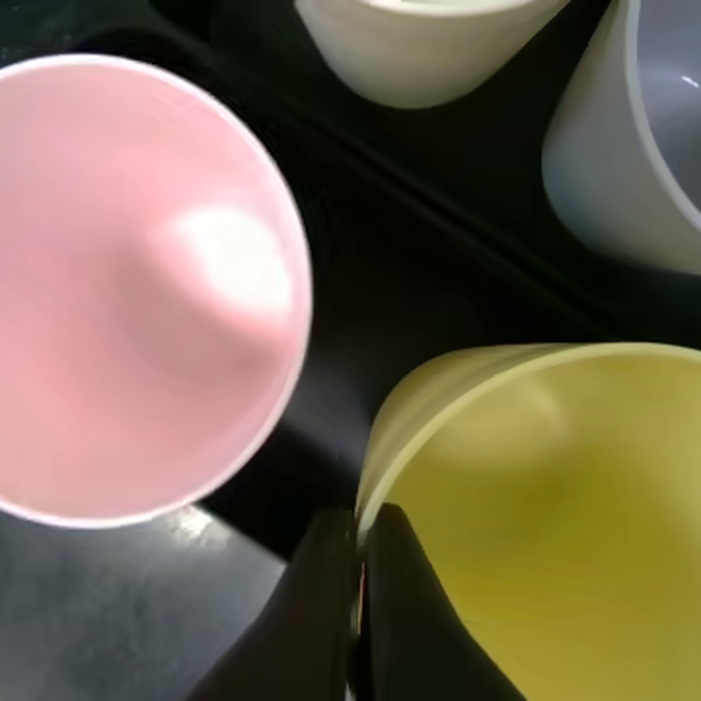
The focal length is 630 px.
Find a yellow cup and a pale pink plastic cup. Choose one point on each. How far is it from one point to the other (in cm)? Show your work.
Yellow cup: at (631, 493), depth ≈ 13.1 cm
Pale pink plastic cup: at (86, 285), depth ≈ 15.0 cm
Offset across the image ≈ 12.9 cm
Depth offset = 15.0 − 13.1 = 1.9 cm
Straight-line distance = √(offset across the image² + depth offset²) = √(12.9² + 1.9²) = 13.0 cm
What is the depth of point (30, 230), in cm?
13.0
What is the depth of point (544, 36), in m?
0.17
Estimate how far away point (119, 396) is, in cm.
14.5
